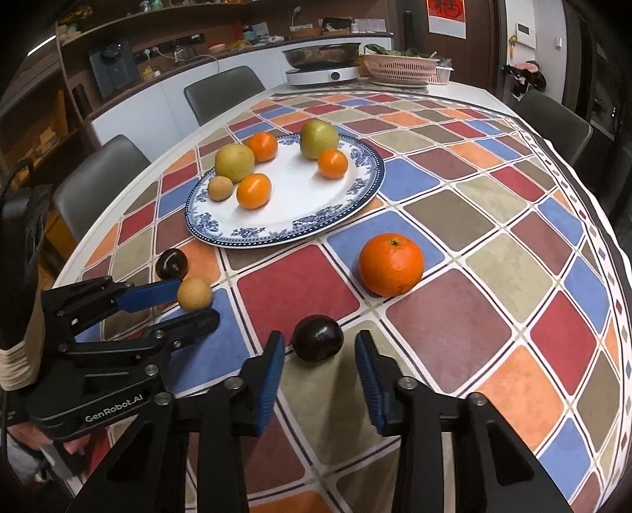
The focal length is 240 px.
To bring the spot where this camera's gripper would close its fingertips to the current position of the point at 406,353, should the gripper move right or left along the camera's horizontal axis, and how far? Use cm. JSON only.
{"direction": "right", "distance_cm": 4.8}

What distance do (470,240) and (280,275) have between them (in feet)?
0.503

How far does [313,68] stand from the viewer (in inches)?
21.96

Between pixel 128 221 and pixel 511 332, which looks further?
pixel 128 221

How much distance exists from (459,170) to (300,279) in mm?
225

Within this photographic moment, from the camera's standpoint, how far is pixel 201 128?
0.504 m

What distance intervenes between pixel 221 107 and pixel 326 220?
854 millimetres

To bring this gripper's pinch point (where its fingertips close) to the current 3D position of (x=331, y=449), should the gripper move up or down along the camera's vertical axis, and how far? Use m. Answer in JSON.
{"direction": "down", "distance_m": 0.055}

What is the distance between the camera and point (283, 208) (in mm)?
216

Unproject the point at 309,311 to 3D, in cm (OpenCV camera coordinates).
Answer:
(-0.6, 2.5, 15.4)

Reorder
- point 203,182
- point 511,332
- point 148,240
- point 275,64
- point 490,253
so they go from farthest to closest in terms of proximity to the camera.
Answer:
point 275,64
point 203,182
point 148,240
point 490,253
point 511,332

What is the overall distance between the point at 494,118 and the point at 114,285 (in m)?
0.709

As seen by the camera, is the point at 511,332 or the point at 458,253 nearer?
the point at 511,332

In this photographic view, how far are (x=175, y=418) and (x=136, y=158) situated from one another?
927mm

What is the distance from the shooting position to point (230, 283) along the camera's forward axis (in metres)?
0.176

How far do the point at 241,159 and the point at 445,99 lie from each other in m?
0.573

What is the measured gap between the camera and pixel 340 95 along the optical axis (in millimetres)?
488

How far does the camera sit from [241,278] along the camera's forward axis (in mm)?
177

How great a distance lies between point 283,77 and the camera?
1.478 metres

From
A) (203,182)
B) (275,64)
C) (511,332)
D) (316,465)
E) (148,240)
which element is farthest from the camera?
(275,64)

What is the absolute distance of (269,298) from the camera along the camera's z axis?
163 mm

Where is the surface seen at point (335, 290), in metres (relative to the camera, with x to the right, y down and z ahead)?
(0.011, 0.012, 0.161)

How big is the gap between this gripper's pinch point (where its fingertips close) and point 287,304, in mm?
40

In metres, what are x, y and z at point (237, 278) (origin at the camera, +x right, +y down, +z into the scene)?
(-0.062, 0.005, 0.178)

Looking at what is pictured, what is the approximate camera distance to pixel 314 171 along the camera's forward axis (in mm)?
250

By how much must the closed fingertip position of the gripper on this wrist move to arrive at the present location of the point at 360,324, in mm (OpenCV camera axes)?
(23, -5, 14)
